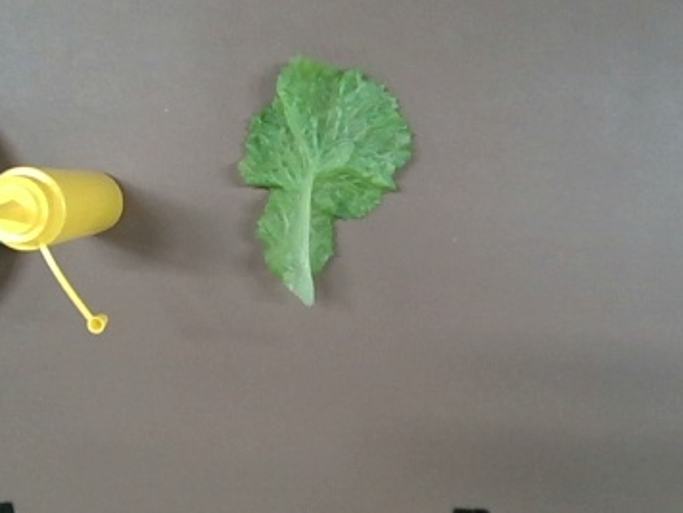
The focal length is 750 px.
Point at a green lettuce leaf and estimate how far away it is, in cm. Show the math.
Pixel: (329, 145)
Opposite edges: (260, 236), (374, 82)
Size in the image = sqrt((374 - 260)^2 + (236 - 82)^2) = 192 px
True size: about 13.9 cm
Distance from the camera = focal length * true size / size in the image = 750 * 13.9 / 192 = 54.3 cm
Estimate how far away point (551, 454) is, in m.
0.571
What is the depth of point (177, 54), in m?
0.549
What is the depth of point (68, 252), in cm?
56.8
